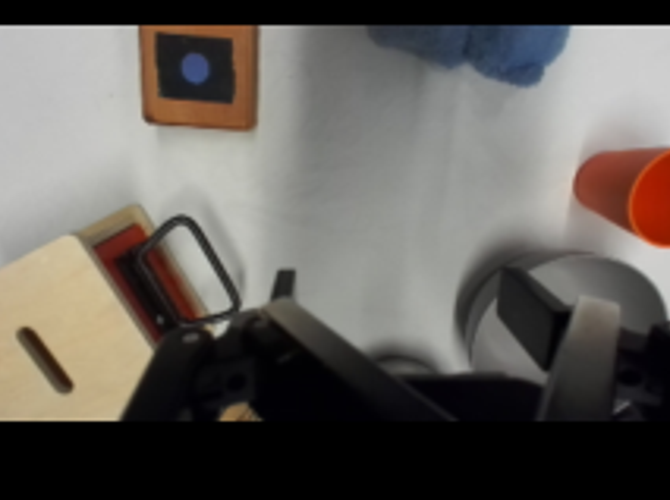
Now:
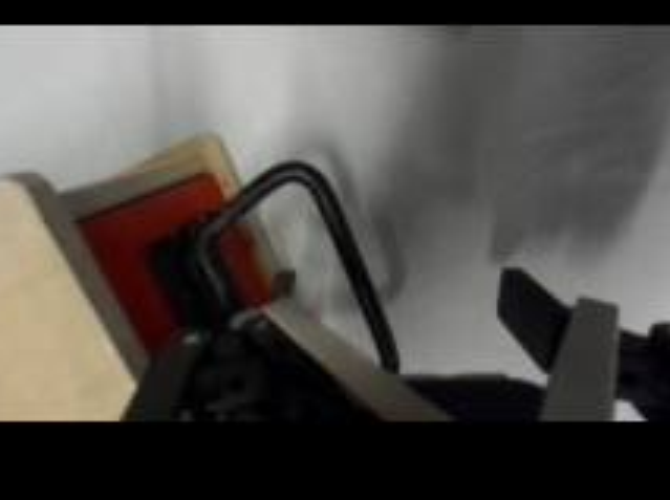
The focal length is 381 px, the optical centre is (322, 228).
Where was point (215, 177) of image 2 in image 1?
[140, 226]
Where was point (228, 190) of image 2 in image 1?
[147, 231]
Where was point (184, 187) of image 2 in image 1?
[126, 232]
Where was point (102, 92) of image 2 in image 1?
[70, 186]
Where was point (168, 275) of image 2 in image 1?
[125, 271]
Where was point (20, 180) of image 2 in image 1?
[74, 235]
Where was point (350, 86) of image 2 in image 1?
[205, 177]
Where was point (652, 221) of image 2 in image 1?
[341, 225]
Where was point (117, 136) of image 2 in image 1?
[80, 209]
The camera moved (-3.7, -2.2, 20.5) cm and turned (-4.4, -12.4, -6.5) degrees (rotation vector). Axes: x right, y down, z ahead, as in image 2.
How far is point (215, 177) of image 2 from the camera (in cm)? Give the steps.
Match in image 1: (140, 226)
Lens distortion: small
With the camera's turn undone = (140, 226) rotated by (4.4, 12.4, 6.5) degrees = (235, 183)
Disparity in x = 235 - 215 = 20 px
Pixels from centre = 235 - 322 = -87 px
Depth = (focal length · move right - pixels from centre · move ahead) / disparity = (381 · (-3.7) - (-87) · 20.5) / 20 = (-1409.7 - (-1783.5)) / 20 = 373.8 / 20 = 18.7 cm
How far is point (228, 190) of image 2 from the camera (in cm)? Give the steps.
Match in image 1: (147, 231)
Lens distortion: small
With the camera's turn undone = (147, 231) rotated by (4.4, 12.4, 6.5) degrees = (241, 188)
Disparity in x = 241 - 228 = 13 px
Pixels from centre = 241 - 322 = -81 px
Depth = (focal length · move right - pixels from centre · move ahead) / disparity = (381 · (-3.7) - (-81) · 20.5) / 13 = (-1409.7 - (-1660.5)) / 13 = 250.8 / 13 = 19.3 cm
